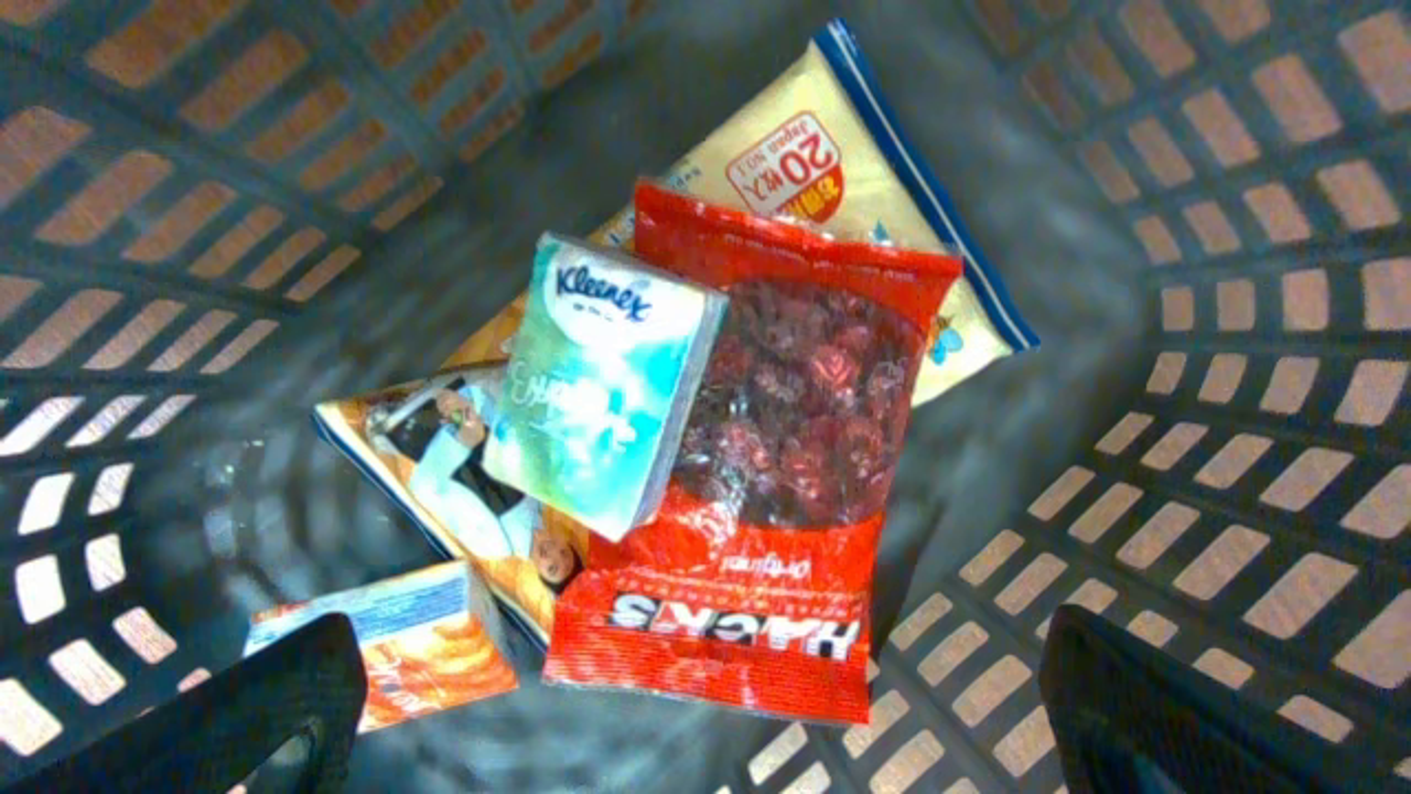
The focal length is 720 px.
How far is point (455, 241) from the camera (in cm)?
25.5
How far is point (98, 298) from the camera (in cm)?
16.2
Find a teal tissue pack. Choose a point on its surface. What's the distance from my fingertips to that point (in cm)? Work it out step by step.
Where the fingertips would meet: pixel (700, 652), depth ≈ 9.5 cm
Teal tissue pack: pixel (614, 340), depth ≈ 19.1 cm
Ahead = object depth − fingertip depth = 19.1 − 9.5 = 9.6 cm
Right of the fingertips ≈ -2.4 cm
Down from the fingertips ≈ -4.9 cm
Distance = √(ahead² + right² + down²) = √(9.6² + (-2.4)² + (-4.9)²) = 11.0 cm
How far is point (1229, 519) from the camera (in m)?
0.211
